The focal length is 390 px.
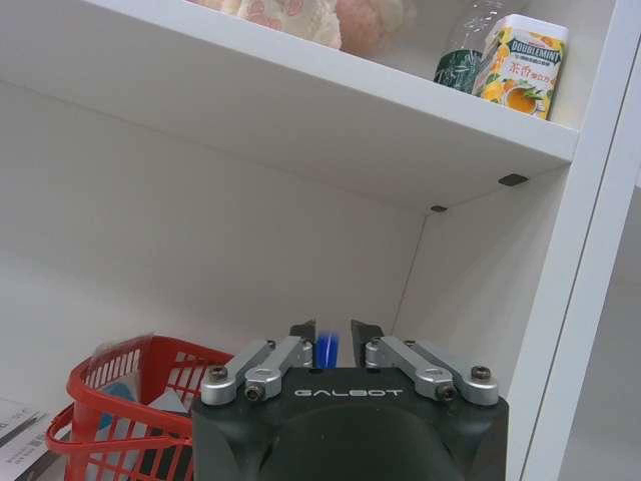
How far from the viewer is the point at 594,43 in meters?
0.222

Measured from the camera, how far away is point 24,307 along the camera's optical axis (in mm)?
417

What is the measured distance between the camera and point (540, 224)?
8.62 inches

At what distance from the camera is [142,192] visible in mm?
428

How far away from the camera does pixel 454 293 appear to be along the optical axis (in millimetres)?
307

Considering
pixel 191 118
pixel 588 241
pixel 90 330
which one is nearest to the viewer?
pixel 588 241

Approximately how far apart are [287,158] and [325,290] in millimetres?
149

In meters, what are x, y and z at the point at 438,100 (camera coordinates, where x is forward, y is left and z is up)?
(0.205, -0.064, 0.076)

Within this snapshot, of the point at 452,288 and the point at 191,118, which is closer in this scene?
the point at 452,288

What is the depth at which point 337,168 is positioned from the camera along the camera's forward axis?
0.360 metres

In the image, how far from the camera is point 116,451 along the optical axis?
9.18 inches

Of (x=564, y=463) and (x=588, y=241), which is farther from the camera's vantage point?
(x=564, y=463)

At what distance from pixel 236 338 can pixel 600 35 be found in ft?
1.282

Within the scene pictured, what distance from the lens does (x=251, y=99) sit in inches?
10.24

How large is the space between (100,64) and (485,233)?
0.304 meters

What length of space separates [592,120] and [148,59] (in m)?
0.262

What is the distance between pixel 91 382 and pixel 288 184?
0.263 meters

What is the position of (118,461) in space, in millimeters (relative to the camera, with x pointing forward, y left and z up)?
(247, 126, -138)

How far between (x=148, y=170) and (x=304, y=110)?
0.252 meters

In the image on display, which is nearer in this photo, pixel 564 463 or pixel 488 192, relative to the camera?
pixel 488 192

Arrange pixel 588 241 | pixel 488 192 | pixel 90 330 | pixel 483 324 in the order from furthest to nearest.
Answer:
pixel 90 330, pixel 488 192, pixel 483 324, pixel 588 241

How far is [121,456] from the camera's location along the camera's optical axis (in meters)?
0.245

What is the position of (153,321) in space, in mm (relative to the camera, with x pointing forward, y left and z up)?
(423, 177, -83)
